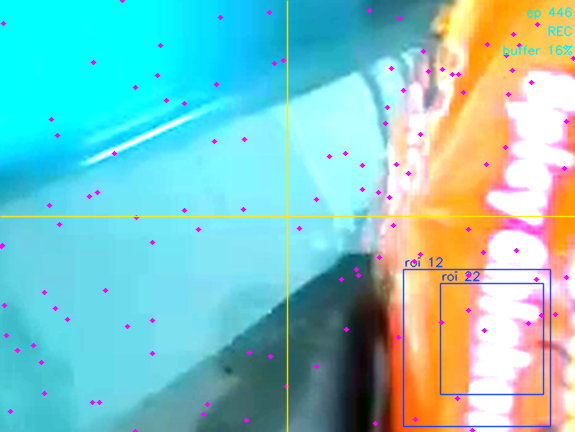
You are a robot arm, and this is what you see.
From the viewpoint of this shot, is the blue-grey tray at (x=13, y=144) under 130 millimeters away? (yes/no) No.
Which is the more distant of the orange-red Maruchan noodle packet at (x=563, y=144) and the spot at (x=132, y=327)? spot at (x=132, y=327)
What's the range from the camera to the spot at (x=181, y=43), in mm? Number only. 161
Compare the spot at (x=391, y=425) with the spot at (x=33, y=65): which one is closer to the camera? spot at (x=391, y=425)
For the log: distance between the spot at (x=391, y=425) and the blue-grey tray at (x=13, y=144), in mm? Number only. 118
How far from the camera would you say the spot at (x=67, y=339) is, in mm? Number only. 195
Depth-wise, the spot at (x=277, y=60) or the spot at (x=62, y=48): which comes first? spot at (x=62, y=48)
